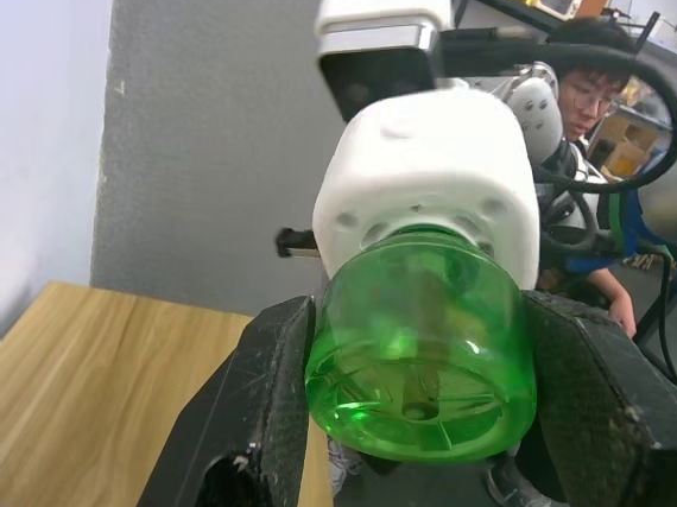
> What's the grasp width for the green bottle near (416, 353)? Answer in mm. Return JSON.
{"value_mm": 41}
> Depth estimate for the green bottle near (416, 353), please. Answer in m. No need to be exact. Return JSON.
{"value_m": 0.08}
